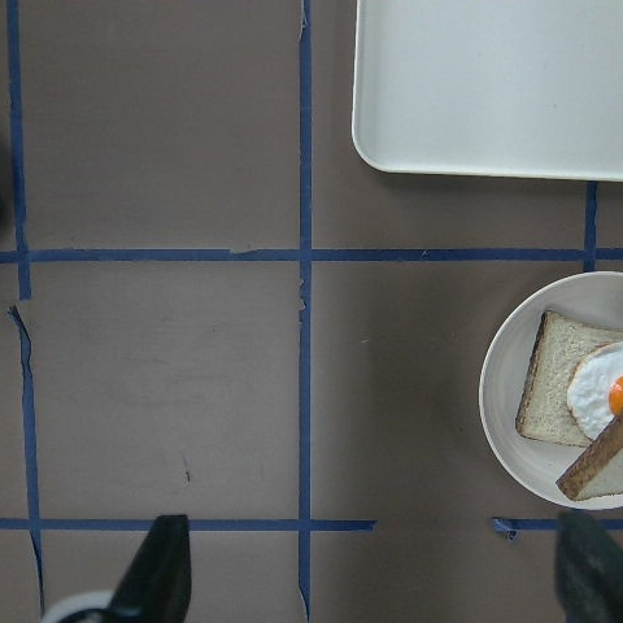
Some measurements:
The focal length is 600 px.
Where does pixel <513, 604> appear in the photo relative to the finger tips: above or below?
Below.
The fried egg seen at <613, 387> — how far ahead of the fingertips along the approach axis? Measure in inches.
Around 13 in.
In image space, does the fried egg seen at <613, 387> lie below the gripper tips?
No.
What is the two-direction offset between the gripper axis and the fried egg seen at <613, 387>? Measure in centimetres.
Right by 23 cm; down by 4 cm.
